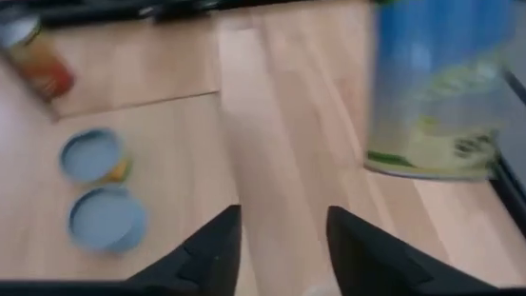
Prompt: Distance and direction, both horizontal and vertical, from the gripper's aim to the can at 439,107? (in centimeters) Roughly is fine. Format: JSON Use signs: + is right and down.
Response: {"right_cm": 8, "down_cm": -3}

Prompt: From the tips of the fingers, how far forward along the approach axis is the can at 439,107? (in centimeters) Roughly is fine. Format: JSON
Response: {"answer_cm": 6}

